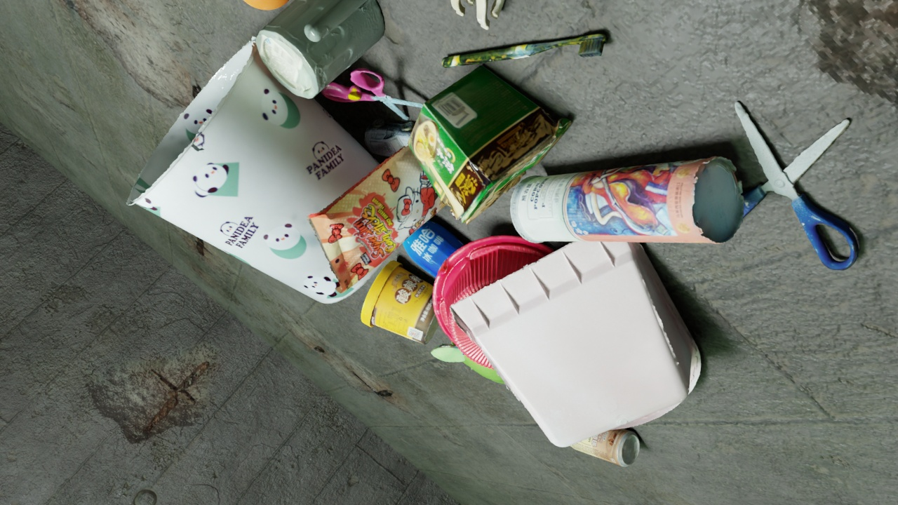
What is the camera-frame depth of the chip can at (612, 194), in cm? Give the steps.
Opposite edges: (511, 199), (743, 199)
Actual size across the view ~ 21.2 cm
Apparent size = 743 - 511 = 232 px
Focal length ~ 640 px
Depth = focal length * actual size / apparent size = 640 * 21.2 / 232 = 58.5 cm
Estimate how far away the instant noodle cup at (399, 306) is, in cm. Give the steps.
Opposite edges: (367, 291), (437, 326)
Actual size across the view ~ 13.1 cm
Apparent size = sqrt((437 - 367)**2 + (326 - 291)**2) = 78 px
Depth = focal length * actual size / apparent size = 640 * 13.1 / 78 = 107.5 cm
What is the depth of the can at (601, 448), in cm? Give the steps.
Opposite edges: (576, 443), (632, 462)
Actual size across the view ~ 10.0 cm
Apparent size = sqrt((632 - 576)**2 + (462 - 443)**2) = 59 px
Depth = focal length * actual size / apparent size = 640 * 10.0 / 59 = 108.5 cm
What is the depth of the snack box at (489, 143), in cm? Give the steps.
Opposite edges: (455, 217), (569, 119)
Actual size across the view ~ 14.6 cm
Apparent size = sqrt((569 - 455)**2 + (217 - 119)**2) = 150 px
Depth = focal length * actual size / apparent size = 640 * 14.6 / 150 = 62.3 cm
